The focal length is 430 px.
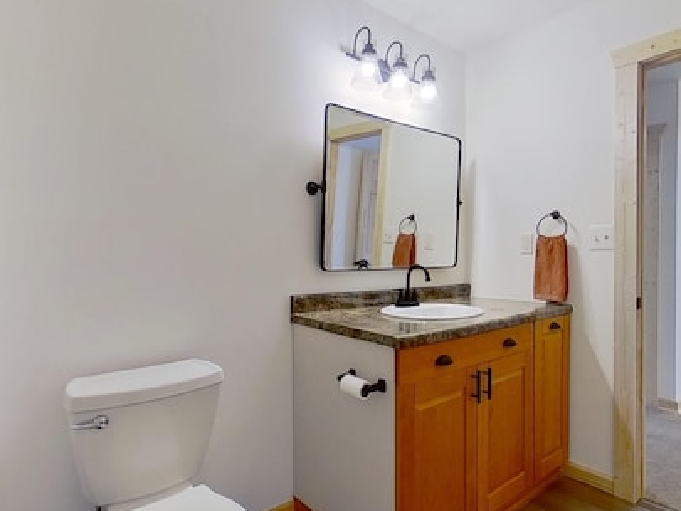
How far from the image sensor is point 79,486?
1355 mm

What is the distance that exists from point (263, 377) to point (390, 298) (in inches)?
31.3

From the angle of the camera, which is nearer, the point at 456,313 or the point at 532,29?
the point at 456,313

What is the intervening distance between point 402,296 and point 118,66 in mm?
1601

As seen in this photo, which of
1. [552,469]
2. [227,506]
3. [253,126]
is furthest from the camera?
[552,469]

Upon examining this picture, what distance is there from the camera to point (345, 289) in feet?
6.87

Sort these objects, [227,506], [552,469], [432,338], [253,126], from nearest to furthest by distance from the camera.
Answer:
[227,506], [432,338], [253,126], [552,469]

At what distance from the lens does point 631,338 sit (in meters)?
2.05

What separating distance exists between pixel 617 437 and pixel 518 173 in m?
1.41

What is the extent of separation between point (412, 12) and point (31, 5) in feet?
5.57

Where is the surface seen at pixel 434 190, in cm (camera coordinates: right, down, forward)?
(53, -37, 247)

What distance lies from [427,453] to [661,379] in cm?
257

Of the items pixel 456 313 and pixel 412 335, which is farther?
pixel 456 313

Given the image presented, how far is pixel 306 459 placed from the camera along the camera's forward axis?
1812 millimetres

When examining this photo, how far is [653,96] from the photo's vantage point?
10.3 feet

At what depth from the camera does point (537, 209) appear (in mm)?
2416

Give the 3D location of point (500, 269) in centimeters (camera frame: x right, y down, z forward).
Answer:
(94, 8, 258)

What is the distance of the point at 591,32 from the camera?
2204mm

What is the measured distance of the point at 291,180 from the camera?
1.88 meters

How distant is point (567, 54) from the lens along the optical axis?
7.51 feet

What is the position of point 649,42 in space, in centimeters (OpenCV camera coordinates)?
(139, -96, 199)

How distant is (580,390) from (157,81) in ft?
7.86
